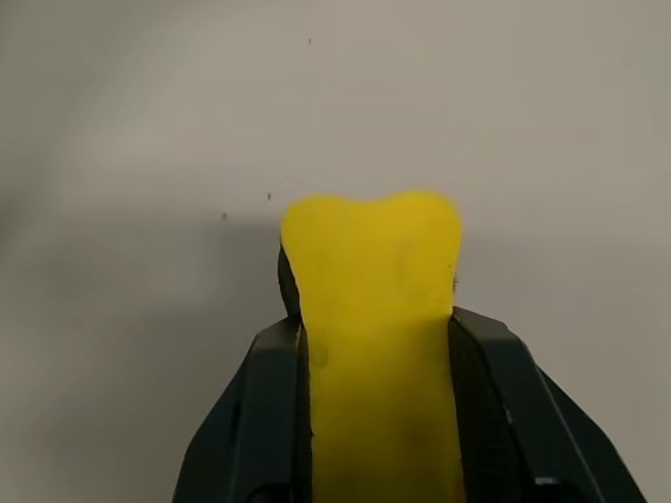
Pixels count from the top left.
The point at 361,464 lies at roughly 0.084 meters from the camera.
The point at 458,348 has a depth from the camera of 0.087 meters.
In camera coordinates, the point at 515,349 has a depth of 0.078 meters.
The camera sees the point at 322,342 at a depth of 0.090 meters.
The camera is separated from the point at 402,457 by 0.085 meters.
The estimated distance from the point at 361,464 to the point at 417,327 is 0.024 meters.
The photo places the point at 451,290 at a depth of 0.096 meters.
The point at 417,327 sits 0.092 meters from the camera.
